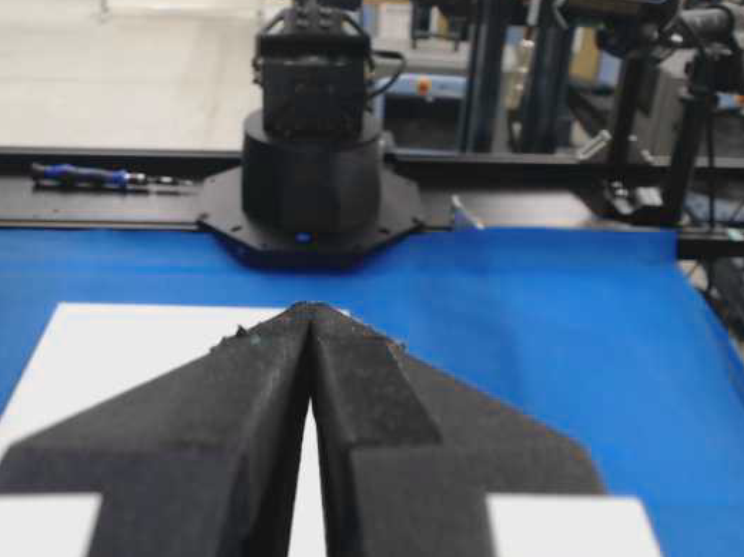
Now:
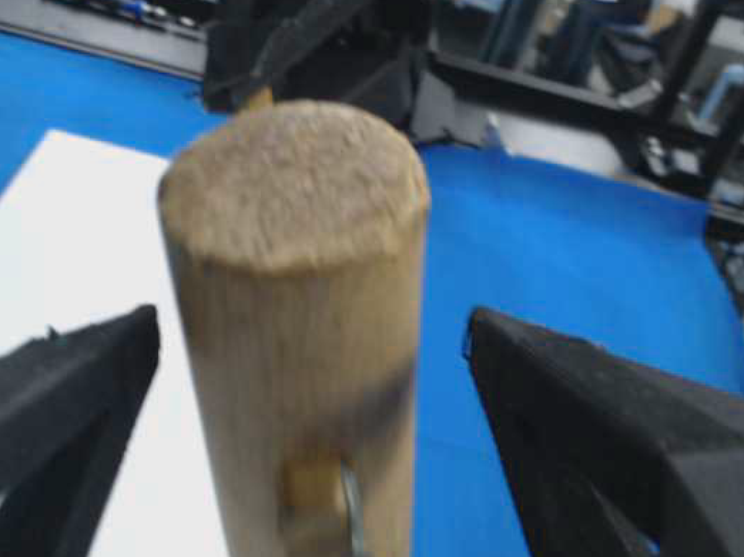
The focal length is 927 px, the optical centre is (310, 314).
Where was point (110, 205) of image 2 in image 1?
[122, 358]
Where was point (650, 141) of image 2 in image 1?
[614, 185]
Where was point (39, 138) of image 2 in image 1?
[50, 316]
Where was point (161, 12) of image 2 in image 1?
[142, 176]
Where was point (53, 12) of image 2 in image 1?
[45, 199]
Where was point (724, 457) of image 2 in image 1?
on the gripper
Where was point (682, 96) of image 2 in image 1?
[631, 137]
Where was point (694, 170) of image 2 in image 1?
[658, 202]
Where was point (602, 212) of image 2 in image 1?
[578, 261]
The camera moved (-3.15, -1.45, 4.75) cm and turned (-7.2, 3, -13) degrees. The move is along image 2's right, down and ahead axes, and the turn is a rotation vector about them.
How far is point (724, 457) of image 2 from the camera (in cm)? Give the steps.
Match in image 1: it moves with the camera, so can't triangulate
Depth ≈ 9.5 cm
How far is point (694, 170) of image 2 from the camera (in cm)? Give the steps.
Match in image 1: (658, 202)
Lens distortion: small
Corrected for the turn = (658, 202) rotated by (7.2, -3, 13) degrees = (639, 162)
Shift in x = 639 − 694 = -55 px
Pixels from centre = 639 − 310 = 329 px
Depth = (focal length × move right − pixels from centre × move ahead) ÷ shift = (927 × (-3.15) − 329 × 4.75) ÷ (-55) = (-2920.05 − 1562.75) ÷ (-55) = -4482.8 ÷ (-55) = 81.5 cm
